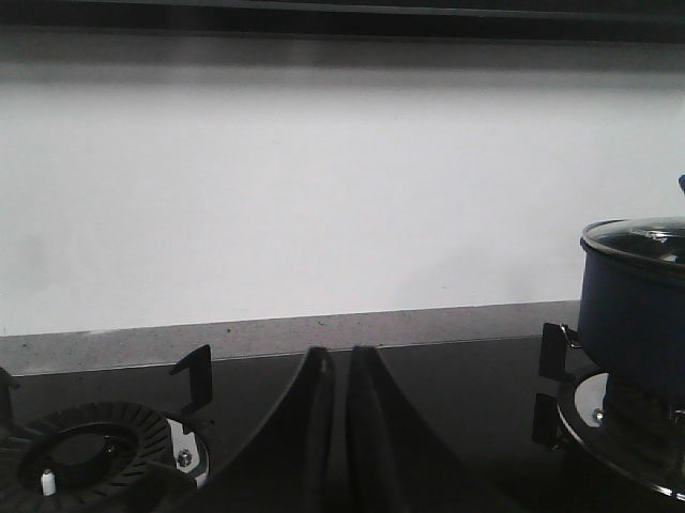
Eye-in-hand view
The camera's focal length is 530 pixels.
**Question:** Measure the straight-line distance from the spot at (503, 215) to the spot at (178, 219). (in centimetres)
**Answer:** The distance is about 36.6 centimetres.

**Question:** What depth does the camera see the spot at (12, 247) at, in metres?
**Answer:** Maybe 0.529 metres.

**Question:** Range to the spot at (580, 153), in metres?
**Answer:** Close to 0.615 metres.

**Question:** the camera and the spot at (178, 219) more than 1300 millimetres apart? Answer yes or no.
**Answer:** no

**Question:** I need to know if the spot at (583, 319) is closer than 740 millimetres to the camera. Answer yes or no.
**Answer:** yes

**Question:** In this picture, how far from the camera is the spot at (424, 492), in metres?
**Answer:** That's 0.064 metres.

